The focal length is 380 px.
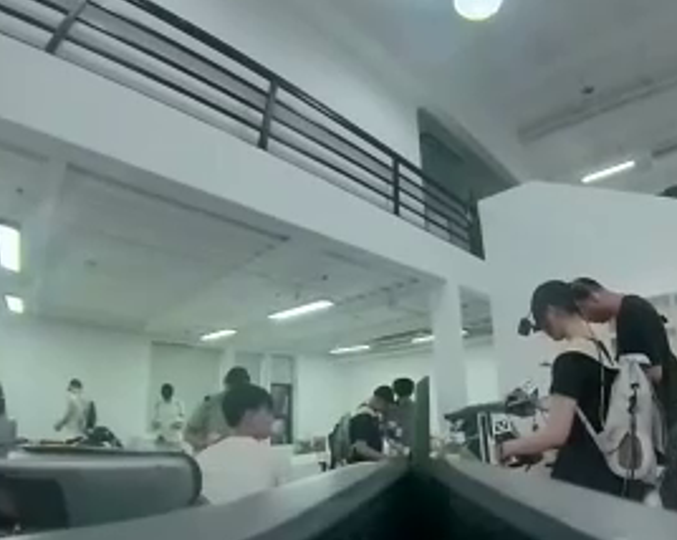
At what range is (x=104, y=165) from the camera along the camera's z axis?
2057 millimetres

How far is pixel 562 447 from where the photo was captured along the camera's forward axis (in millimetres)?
1135

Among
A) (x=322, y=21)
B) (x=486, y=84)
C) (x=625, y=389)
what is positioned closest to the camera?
(x=625, y=389)

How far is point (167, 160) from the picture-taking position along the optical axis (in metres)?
2.168

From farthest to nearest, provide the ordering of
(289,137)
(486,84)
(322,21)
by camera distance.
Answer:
1. (486,84)
2. (322,21)
3. (289,137)

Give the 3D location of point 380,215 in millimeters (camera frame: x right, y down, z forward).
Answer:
(362, -482, 3346)

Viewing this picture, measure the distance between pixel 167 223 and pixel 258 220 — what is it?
1.011 meters

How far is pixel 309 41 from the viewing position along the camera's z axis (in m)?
3.838

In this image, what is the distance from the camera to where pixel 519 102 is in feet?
18.878

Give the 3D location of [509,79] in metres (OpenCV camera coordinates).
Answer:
(2.648, -3.124, 5.346)

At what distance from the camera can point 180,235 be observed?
341.6 cm

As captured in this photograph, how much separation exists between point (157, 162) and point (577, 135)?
7185 millimetres

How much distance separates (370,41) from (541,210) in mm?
3065

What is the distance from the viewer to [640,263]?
3182 mm

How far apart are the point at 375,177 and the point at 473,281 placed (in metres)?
1.704

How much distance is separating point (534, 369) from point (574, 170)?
18.250 ft

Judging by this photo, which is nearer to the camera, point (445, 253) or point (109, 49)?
point (109, 49)

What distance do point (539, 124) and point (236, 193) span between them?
6172 mm

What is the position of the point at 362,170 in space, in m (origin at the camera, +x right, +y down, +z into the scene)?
(0.227, -1.011, 3.802)

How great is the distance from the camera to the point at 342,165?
3.660 metres

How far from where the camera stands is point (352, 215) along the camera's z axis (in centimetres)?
311.0

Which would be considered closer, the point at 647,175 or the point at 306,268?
the point at 306,268

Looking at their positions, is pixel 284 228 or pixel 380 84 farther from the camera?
pixel 380 84
